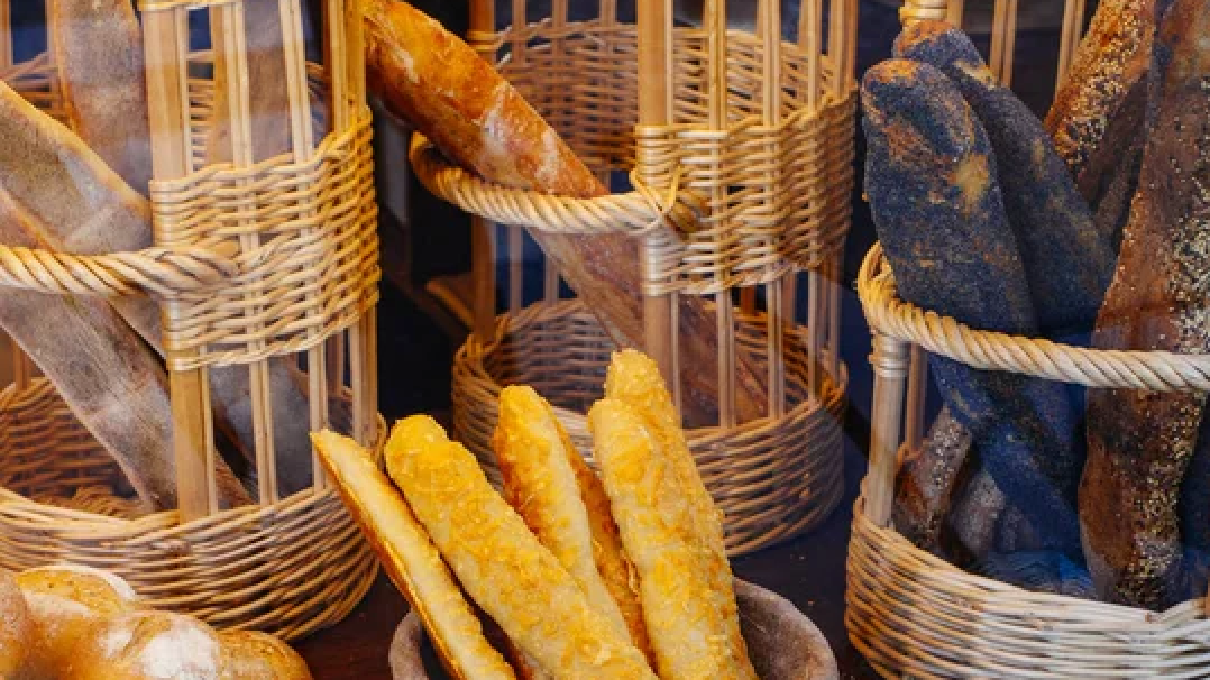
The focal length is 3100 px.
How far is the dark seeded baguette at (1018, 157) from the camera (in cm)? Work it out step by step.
Opposite edges: (927, 23), (1092, 328)
True size ≈ 20.2 cm
Size in the image = √((1092 − 927)² + (328 − 23)²) = 347 px
Depth = focal length × true size / size in the image = 3100 × 20.2 / 347 = 180.5 cm
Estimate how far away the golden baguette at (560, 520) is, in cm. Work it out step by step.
Opposite edges: (496, 414), (648, 648)
True size ≈ 16.4 cm
Size in the image = √((648 − 496)² + (648 − 414)²) = 279 px
Depth = focal length × true size / size in the image = 3100 × 16.4 / 279 = 182.2 cm
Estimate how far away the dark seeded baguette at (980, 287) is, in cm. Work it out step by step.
Opposite edges: (893, 60), (1051, 548)
True size ≈ 29.8 cm
Size in the image = √((1051 − 893)² + (548 − 60)²) = 513 px
Depth = focal length × true size / size in the image = 3100 × 29.8 / 513 = 180.1 cm
